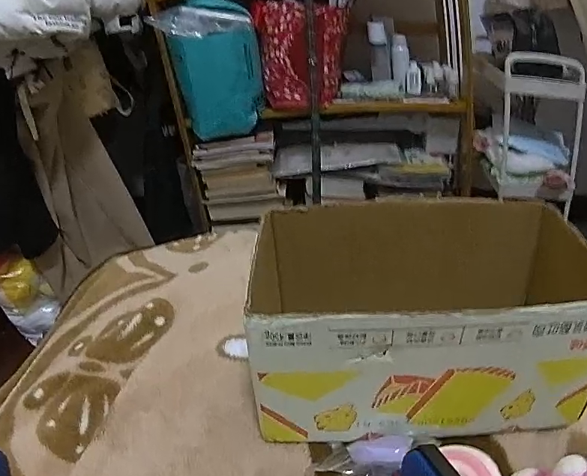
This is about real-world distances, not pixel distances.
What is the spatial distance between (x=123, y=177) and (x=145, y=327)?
73.9 cm

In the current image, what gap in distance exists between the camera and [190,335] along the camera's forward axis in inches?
16.36

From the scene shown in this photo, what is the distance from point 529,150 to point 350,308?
752 mm

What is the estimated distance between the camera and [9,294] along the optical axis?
0.985 meters

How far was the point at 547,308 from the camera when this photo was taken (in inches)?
9.24

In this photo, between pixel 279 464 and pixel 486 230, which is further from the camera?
pixel 486 230

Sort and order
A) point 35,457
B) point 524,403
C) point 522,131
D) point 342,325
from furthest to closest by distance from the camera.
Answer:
point 522,131 > point 35,457 > point 524,403 > point 342,325

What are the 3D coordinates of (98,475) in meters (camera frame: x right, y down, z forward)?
(-0.139, 0.173, 0.284)

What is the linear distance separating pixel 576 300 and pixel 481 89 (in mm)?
882

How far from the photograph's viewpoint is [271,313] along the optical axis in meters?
0.345

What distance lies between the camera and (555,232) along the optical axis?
341mm

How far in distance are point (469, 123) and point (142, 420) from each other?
3.190ft

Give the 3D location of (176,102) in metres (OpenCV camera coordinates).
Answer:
(-0.256, -0.318, 1.015)

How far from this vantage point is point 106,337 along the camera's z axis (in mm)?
434

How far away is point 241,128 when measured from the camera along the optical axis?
103.7 cm

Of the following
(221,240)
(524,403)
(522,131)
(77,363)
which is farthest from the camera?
(522,131)

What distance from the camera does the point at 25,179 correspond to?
0.901m

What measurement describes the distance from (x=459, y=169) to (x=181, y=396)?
982 mm

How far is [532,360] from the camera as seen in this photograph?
0.832 feet

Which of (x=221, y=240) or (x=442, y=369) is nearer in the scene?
(x=442, y=369)

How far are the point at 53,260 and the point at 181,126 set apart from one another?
0.447 meters

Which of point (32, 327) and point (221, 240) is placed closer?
point (221, 240)

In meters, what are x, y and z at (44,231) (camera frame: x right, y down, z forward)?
(-0.569, -0.030, 0.963)
